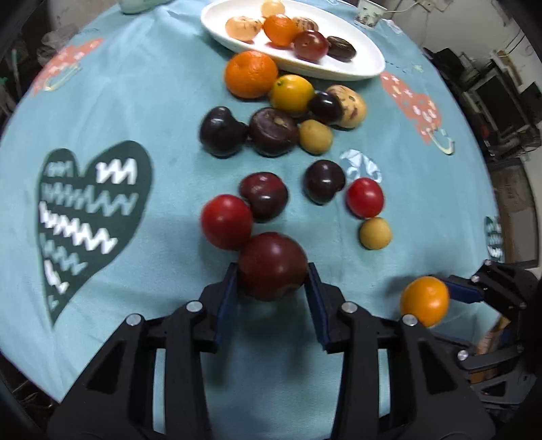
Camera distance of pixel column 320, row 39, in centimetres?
~16.2 cm

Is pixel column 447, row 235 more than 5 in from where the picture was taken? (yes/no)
Yes

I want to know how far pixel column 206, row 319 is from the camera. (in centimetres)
~7.3 cm

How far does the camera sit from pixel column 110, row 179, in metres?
~0.120 m

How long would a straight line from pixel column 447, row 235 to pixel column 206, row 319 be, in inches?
~10.3 in

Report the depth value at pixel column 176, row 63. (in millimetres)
~161 mm

